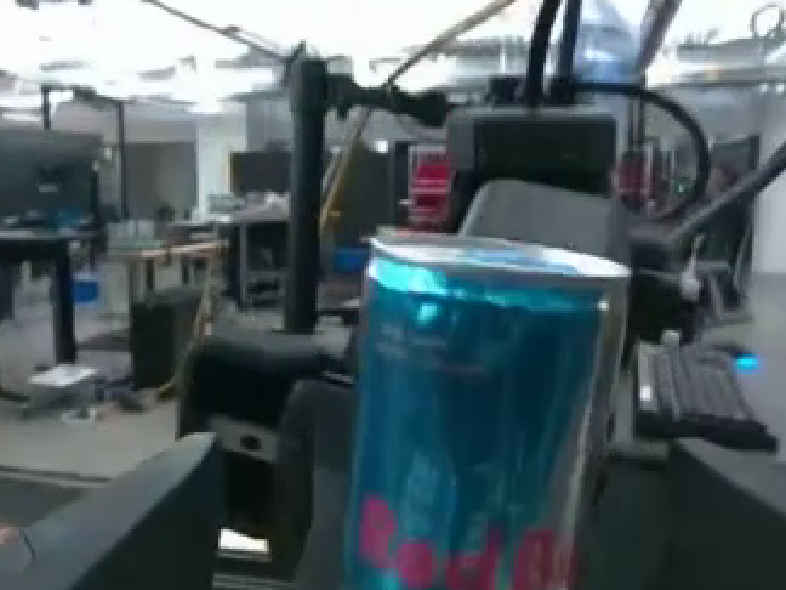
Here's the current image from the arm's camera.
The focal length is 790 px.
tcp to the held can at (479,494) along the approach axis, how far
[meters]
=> 0.020
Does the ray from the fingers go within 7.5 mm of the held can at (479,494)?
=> No.
